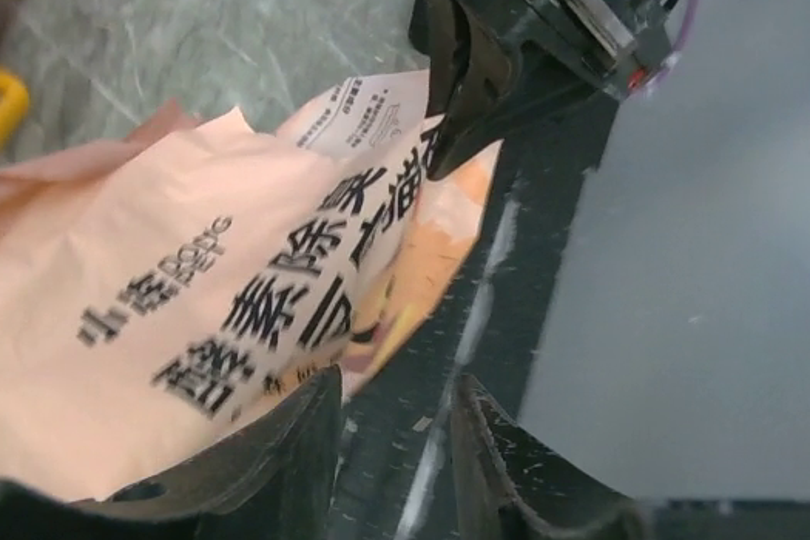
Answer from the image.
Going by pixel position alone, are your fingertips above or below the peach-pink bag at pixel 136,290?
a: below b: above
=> a
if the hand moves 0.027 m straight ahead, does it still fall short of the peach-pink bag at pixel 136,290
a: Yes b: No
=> a
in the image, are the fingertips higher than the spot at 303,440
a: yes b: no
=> a
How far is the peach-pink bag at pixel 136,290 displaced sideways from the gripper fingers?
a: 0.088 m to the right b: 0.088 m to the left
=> b
